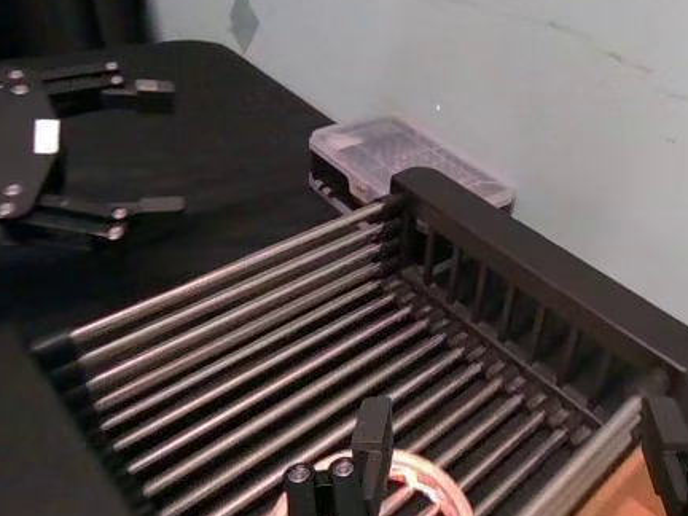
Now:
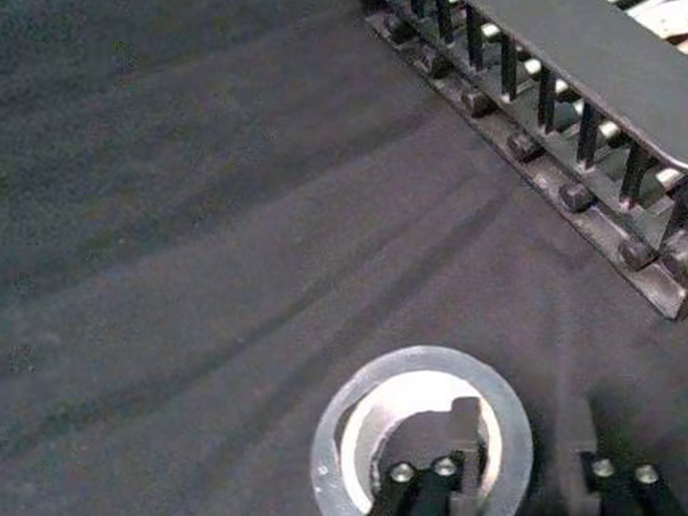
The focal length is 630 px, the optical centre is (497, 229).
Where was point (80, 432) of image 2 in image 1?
out of view
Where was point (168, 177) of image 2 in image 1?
out of view
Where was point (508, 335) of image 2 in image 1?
out of view
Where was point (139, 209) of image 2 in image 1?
out of view
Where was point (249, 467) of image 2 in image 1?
out of view
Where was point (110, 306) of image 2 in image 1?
out of view
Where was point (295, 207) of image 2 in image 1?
out of view
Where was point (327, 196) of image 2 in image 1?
out of view
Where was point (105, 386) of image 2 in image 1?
out of view
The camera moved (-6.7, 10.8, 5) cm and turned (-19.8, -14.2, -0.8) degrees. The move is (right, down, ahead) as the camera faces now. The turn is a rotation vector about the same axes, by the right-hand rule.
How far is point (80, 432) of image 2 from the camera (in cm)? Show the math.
In image 1: out of view, so can't triangulate
Estimated depth ≈ 19.8 cm
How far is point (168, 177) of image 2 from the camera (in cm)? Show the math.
In image 1: out of view, so can't triangulate
Estimated depth ≈ 26.0 cm
